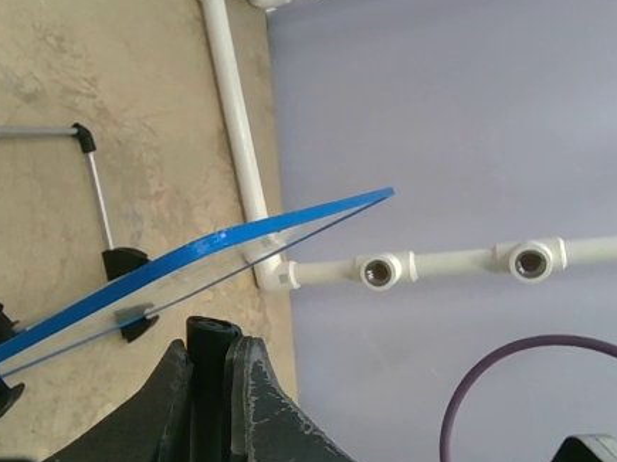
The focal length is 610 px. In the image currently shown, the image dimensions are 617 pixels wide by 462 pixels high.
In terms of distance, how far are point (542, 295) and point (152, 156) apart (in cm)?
49.9

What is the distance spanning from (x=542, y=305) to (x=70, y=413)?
0.575 metres

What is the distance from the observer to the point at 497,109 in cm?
82.2

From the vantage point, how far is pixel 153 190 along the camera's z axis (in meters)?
0.545

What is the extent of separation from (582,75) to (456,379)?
410mm

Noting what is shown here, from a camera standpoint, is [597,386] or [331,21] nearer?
[597,386]

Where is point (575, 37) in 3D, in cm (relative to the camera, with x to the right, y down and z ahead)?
(33.2, -24.3, 80.2)

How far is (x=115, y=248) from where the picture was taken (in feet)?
1.535

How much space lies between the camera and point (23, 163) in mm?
398

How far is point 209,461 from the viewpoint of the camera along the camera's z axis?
0.117 metres

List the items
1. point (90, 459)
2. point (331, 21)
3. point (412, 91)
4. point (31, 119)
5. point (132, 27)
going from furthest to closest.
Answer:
point (331, 21) → point (412, 91) → point (132, 27) → point (31, 119) → point (90, 459)

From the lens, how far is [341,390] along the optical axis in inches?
32.89

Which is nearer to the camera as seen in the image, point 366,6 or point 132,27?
point 132,27

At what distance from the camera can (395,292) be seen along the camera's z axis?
2.727ft

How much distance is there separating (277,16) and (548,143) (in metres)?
0.457

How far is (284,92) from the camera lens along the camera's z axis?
94.5cm

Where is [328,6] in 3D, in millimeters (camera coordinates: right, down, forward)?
(27, -342, 942)

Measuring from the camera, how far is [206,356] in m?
0.130

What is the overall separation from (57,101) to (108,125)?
61 millimetres

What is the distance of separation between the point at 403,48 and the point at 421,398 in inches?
19.03

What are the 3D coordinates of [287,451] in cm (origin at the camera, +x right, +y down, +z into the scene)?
(-0.3, 2.9, 8.0)

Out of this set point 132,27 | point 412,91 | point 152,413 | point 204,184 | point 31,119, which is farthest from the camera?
point 412,91
